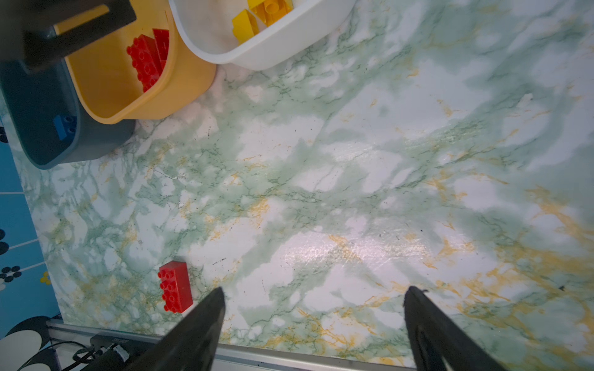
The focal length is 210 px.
**How far are the fingers' ends from the white tub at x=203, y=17?
A. 24.7 cm
B. 42.1 cm**
A. 24.7 cm

